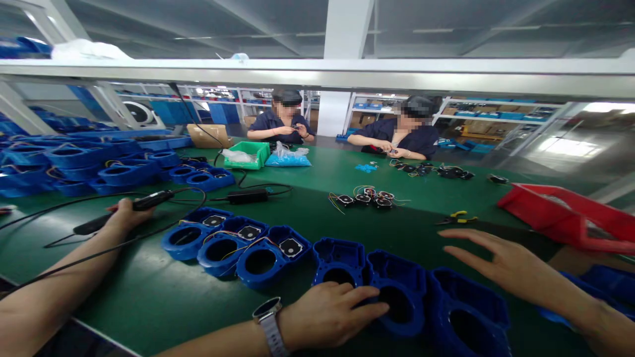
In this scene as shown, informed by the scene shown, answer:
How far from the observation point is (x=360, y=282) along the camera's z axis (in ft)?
0.895

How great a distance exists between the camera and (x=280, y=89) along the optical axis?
92.1 centimetres

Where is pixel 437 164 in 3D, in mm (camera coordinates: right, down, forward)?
(706, -126, 894)

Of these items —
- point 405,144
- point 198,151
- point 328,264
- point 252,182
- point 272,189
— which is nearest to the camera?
point 328,264

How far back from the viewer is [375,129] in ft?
3.411

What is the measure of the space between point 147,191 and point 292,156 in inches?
23.07

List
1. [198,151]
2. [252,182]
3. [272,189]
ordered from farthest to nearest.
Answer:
[198,151] → [252,182] → [272,189]

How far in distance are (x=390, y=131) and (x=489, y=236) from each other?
980 mm

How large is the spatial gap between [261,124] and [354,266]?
1.231m

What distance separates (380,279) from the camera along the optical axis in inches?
10.93

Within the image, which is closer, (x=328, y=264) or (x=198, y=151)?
(x=328, y=264)

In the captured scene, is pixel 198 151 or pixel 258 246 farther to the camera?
pixel 198 151

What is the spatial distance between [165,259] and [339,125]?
13.683 feet

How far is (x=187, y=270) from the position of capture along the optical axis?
319mm

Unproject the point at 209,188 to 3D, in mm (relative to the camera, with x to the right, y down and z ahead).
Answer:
(-376, 36, 553)

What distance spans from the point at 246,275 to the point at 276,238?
0.097 meters

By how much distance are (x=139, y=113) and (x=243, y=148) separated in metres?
1.123

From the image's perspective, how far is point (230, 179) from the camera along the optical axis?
614mm

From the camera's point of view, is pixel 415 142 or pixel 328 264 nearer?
pixel 328 264

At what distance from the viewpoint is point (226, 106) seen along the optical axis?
5154 mm

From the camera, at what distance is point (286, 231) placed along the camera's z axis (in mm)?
366

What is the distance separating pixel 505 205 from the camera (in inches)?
22.01

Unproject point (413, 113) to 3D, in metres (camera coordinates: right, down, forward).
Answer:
(0.505, -0.459, 0.789)
